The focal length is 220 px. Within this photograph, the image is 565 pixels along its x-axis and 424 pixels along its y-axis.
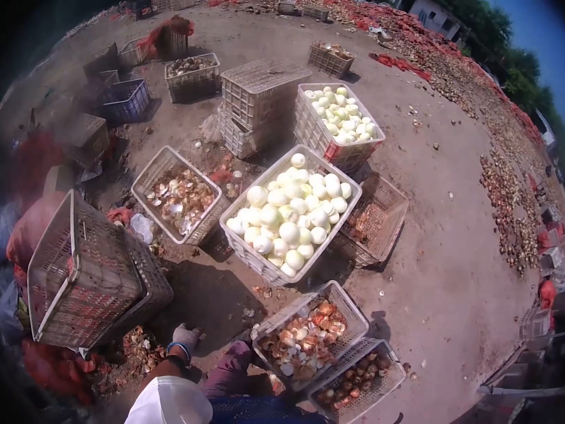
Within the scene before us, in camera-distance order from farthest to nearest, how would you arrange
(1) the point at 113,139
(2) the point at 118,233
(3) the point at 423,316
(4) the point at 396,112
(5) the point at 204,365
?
(4) the point at 396,112, (1) the point at 113,139, (3) the point at 423,316, (5) the point at 204,365, (2) the point at 118,233

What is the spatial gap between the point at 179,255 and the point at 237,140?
81.2 cm

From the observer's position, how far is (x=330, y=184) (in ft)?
2.90

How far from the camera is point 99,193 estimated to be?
1.21m

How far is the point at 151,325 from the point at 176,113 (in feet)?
5.49

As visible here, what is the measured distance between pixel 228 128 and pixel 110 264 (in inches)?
44.21

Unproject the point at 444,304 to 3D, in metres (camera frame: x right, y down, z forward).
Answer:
(1.348, 0.766, 1.317)

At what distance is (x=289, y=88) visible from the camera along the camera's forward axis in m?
1.17

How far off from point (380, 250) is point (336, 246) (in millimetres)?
280

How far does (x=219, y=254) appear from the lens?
124.3 cm

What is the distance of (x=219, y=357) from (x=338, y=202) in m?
1.08

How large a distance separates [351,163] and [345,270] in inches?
26.01

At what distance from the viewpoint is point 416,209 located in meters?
1.66

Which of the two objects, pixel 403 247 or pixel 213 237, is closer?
pixel 213 237

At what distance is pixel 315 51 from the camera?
2193 millimetres

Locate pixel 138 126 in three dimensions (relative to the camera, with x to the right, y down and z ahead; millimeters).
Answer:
(-1303, -766, 1522)

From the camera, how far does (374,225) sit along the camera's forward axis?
1479 millimetres

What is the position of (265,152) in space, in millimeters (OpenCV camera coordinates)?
(-125, -430, 1532)

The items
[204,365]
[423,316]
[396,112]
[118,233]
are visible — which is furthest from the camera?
[396,112]

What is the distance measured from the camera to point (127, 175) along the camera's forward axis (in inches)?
52.16

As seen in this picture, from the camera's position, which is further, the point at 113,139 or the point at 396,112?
the point at 396,112

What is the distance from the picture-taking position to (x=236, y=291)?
1197mm

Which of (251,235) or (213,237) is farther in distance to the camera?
(213,237)
